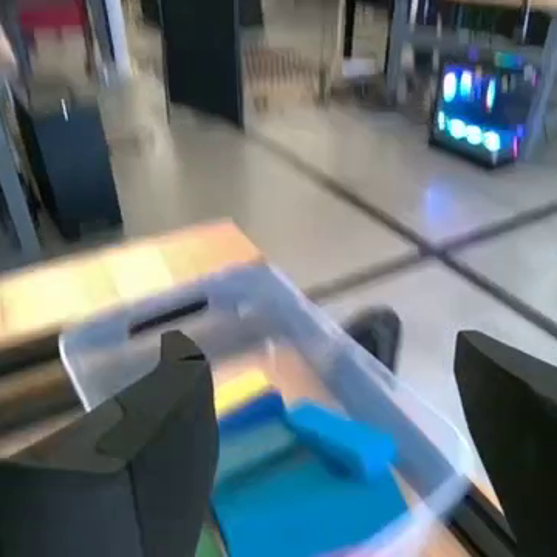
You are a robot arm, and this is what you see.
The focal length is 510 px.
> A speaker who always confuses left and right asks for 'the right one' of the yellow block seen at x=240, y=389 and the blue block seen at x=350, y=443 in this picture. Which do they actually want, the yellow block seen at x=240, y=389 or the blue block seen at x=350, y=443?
the yellow block
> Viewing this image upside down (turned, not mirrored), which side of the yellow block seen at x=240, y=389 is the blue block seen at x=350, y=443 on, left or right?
left
